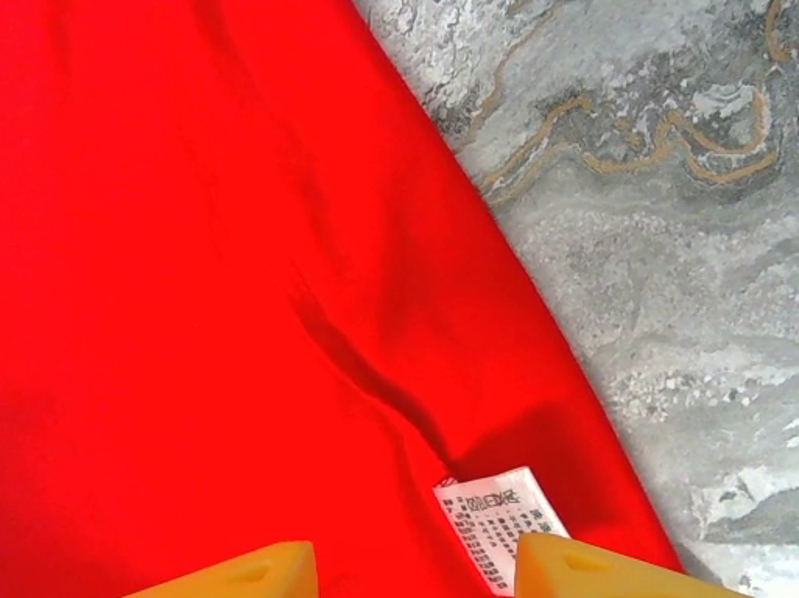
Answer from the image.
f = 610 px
i'm wondering: would 26 millimeters forward take the fingertips past the white tag? Answer in JSON. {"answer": false}
Horizontal direction for moving the cloth at (142, 273) to the white tag? (left/right)
Answer in JSON. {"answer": "right"}
Should the gripper move up or down in the image if it needs to get closer to the cloth at (142, 273)? Answer in JSON. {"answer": "up"}
Would the fingertips end up beyond the cloth at (142, 273) if the gripper moved forward exactly 40 millimeters? Answer in JSON. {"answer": false}
To reach the cloth at (142, 273), which vertical direction in the picture must the white tag travel? Answer in JSON. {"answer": "up"}
